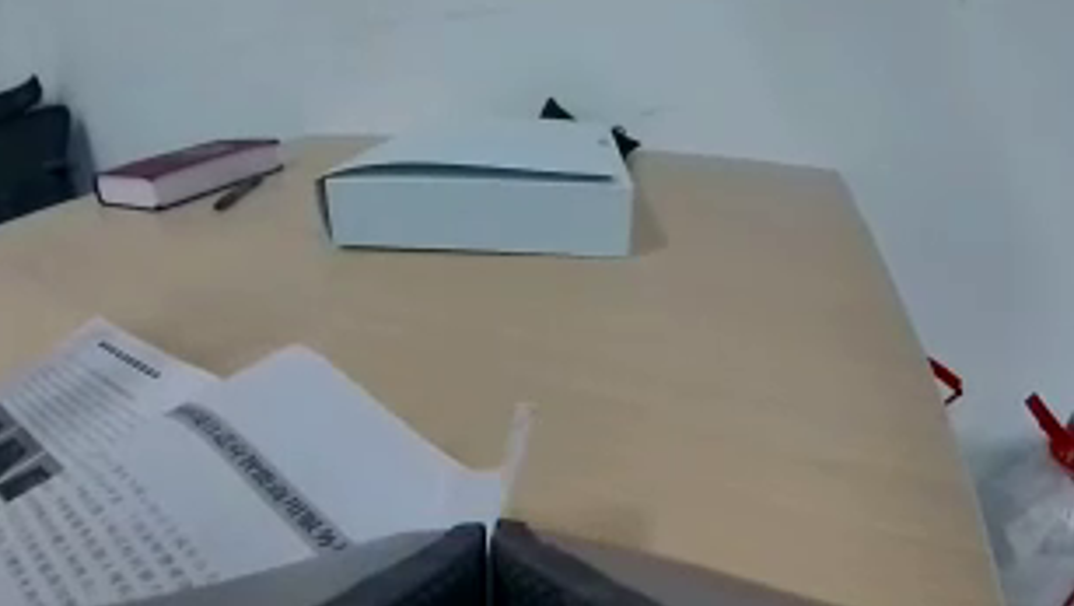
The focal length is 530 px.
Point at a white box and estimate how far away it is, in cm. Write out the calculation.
Pixel: (519, 183)
Opposite edges: (320, 187), (631, 187)
Apparent span = 631 - 320 = 311 px
True span ~ 23.8 cm
Depth = focal length * true span / apparent span = 530 * 23.8 / 311 = 40.6 cm
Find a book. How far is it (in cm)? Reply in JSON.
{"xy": [169, 176], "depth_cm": 58.2}
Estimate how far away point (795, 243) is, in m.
0.411
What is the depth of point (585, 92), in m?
0.788
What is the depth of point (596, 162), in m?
0.419
